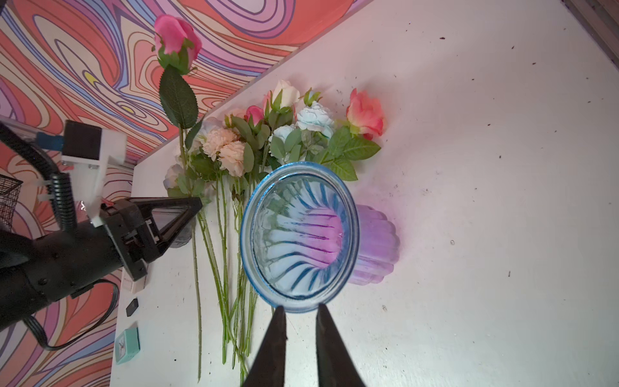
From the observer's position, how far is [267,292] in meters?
0.157

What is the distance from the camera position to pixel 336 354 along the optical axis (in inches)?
2.57

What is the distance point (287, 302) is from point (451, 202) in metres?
0.268

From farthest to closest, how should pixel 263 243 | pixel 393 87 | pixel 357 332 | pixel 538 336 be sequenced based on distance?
pixel 393 87, pixel 357 332, pixel 538 336, pixel 263 243

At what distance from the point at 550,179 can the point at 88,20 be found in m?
0.809

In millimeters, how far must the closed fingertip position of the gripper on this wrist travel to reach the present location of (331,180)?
88

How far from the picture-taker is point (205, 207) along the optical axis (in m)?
0.561

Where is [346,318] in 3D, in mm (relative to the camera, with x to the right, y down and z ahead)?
(76, 179, 330)

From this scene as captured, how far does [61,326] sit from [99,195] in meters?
0.708

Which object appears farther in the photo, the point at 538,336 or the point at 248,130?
the point at 248,130

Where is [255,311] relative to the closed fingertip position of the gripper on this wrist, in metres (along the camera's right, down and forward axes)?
(-0.077, 0.161, 0.320)

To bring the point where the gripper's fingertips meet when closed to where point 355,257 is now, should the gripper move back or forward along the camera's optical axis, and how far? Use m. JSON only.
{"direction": "forward", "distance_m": 0.039}

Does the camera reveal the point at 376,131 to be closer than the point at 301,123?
Yes

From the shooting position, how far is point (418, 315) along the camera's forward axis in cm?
28.6

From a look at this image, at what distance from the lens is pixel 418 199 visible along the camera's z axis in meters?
0.315

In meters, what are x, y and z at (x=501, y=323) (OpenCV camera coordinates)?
(0.233, 0.139, 0.245)

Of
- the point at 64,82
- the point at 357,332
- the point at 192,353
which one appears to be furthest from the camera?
the point at 64,82

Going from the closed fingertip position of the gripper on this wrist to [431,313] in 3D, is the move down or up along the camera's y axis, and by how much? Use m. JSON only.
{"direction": "down", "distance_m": 0.096}

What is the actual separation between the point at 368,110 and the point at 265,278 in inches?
10.75

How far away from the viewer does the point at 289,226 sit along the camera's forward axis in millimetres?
198

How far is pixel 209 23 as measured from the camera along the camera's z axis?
1.556 ft

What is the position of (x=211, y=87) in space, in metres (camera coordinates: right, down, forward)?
(-0.243, -0.280, 0.614)

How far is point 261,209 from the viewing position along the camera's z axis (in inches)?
7.27

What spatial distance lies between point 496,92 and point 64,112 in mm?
1005

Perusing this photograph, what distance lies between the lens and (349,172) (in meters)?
0.351

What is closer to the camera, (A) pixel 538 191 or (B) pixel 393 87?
(A) pixel 538 191

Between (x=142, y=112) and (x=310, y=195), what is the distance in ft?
2.357
